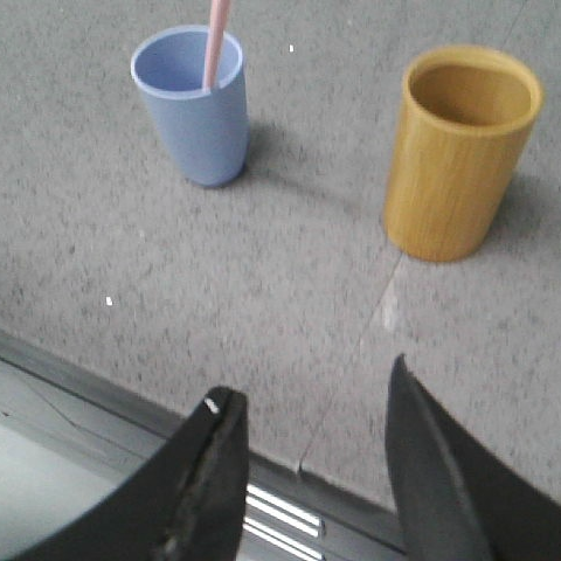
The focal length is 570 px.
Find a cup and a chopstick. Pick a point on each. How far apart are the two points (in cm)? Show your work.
Cup: pixel (193, 105), depth ≈ 38.8 cm
Chopstick: pixel (217, 41), depth ≈ 34.3 cm
Offset in the image plane ≈ 3.4 cm
Depth offset = 38.8 − 34.3 = 4.5 cm
Total distance = √(offset in the image plane² + depth offset²) = √(3.4² + 4.5²) = 5.6 cm
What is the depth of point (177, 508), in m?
0.072
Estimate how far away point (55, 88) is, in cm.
55.4
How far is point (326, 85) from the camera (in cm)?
54.6
